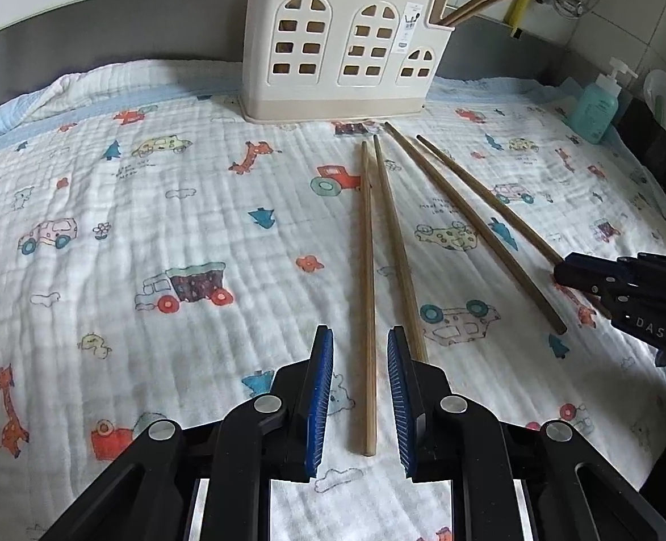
Input: So how far is the teal soap bottle at (x=597, y=103) from the cream utensil holder at (x=344, y=52)?
Output: 450 millimetres.
Input: Not the pixel distance, the real one: how far is the printed cloth at (x=72, y=177) from point (x=522, y=213)?
Output: 376 millimetres.
Input: What is the distance between the camera and the teal soap bottle at (x=597, y=103)?
Output: 396 millimetres.
Input: the depth at point (x=176, y=375)?
Output: 149 millimetres.
Input: How far is it from point (x=522, y=335) over to point (x=163, y=322)?
Output: 207 millimetres.
Input: At what distance from the camera does the cream utensil holder at (x=344, y=52) appear?
Output: 250 millimetres.
